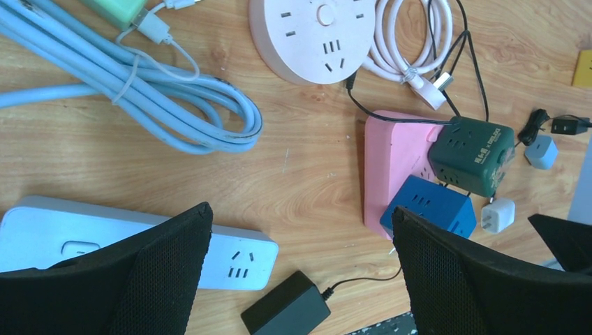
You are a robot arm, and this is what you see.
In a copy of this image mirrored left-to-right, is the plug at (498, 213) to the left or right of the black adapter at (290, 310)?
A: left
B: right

A: left

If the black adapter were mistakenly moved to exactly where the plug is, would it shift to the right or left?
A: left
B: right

B: right

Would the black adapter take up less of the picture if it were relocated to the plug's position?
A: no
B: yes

B: yes

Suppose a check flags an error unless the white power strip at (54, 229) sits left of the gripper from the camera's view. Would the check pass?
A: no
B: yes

B: yes

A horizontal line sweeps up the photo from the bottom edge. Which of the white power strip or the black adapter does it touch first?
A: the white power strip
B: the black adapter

B: the black adapter

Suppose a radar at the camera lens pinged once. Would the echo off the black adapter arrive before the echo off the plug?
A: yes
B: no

A: yes

